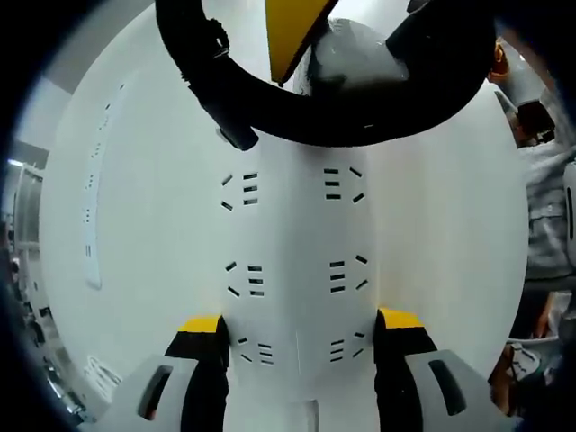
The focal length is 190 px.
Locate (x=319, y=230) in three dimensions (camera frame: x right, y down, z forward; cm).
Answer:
(1.0, 0.2, 8.4)

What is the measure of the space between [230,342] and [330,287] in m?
0.065

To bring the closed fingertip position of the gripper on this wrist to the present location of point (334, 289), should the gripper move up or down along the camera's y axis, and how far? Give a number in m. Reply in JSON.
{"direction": "up", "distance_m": 0.022}

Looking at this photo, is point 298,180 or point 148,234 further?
point 148,234

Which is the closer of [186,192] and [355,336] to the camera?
[355,336]

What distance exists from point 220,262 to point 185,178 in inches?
3.04

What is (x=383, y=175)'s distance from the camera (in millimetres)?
122

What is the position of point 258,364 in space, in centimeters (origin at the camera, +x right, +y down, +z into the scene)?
(-2.1, 7.8, 8.6)

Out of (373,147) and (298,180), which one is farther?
(373,147)

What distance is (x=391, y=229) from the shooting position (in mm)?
121

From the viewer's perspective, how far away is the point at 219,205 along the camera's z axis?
9.2 cm

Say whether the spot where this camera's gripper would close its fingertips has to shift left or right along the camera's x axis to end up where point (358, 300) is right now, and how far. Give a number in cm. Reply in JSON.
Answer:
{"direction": "right", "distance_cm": 3.4}

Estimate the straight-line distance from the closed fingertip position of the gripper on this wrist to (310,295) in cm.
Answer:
4.7

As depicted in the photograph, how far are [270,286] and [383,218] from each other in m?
0.088

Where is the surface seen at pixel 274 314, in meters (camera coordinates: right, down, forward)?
(-0.010, 0.041, 0.083)

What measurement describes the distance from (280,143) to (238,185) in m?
0.029

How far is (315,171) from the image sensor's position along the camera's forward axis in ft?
0.276

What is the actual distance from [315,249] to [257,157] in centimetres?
5.1

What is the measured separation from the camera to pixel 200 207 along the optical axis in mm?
122

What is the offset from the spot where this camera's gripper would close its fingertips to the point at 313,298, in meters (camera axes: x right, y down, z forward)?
(0.010, -0.018, -0.041)

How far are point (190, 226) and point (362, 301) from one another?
12.1 cm

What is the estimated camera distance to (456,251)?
0.395 feet

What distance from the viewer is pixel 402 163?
0.399 ft

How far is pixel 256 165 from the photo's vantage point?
0.086 m

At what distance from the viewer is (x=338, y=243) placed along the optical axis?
0.281 ft
